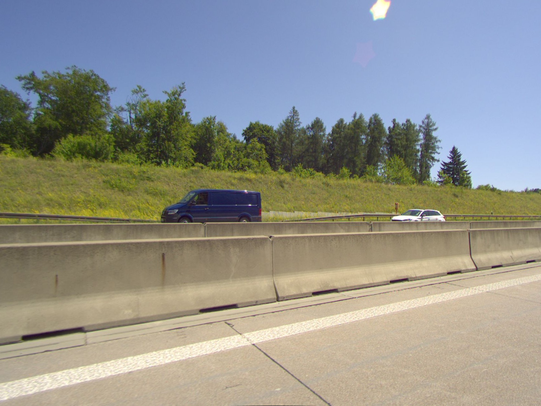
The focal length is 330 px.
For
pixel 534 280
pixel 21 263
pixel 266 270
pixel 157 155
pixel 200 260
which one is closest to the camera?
pixel 21 263

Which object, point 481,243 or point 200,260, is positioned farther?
point 481,243

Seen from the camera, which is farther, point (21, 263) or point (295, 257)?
point (295, 257)

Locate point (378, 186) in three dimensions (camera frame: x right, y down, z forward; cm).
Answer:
(1584, -224, 4845)

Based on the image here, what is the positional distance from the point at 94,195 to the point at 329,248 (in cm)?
2563

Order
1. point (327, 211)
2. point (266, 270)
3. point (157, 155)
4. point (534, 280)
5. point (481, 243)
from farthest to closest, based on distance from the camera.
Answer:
point (157, 155)
point (327, 211)
point (481, 243)
point (534, 280)
point (266, 270)

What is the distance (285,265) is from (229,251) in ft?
3.53

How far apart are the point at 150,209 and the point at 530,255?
78.4 ft

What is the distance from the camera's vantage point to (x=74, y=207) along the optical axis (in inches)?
966

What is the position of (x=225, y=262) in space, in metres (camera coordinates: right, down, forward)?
(-0.68, 0.86, 5.09)

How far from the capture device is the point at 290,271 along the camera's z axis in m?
5.70

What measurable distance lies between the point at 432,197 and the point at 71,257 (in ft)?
181

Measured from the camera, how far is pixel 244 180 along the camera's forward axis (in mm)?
37239

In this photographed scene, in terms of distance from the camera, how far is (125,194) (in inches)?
1113

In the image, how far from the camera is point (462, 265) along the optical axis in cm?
817

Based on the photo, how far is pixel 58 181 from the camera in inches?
1069

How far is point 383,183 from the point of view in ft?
163

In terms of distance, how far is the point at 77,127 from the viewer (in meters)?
61.8

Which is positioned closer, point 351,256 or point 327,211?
point 351,256

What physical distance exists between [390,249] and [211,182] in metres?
28.9

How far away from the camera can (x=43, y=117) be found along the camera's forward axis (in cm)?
5146

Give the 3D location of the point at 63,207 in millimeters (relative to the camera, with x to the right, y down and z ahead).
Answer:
(-14931, 323, 24294)

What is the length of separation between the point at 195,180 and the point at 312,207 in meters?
12.6
